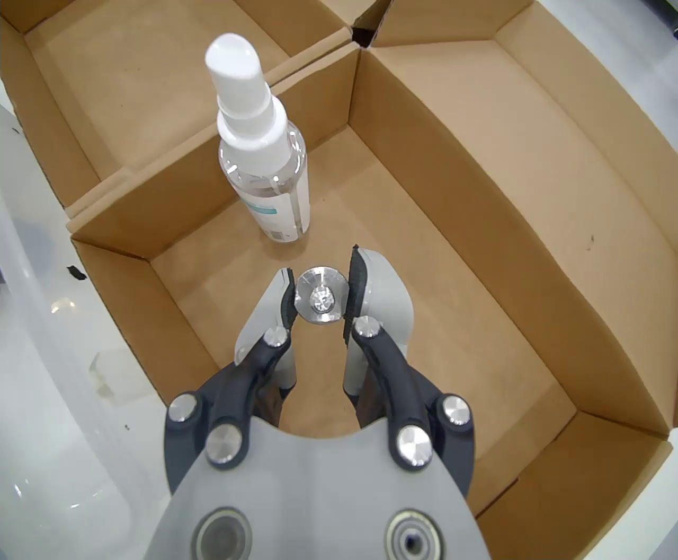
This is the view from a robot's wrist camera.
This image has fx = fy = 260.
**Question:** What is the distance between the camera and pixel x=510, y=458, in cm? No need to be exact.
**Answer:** 18 centimetres

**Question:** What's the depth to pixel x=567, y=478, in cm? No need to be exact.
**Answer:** 16 centimetres

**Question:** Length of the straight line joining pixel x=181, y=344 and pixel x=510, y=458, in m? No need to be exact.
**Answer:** 0.26 metres

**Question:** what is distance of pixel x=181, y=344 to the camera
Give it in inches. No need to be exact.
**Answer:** 6 inches

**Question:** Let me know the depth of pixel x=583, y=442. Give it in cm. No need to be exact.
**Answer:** 17 centimetres

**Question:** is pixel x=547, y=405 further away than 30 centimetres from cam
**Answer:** no

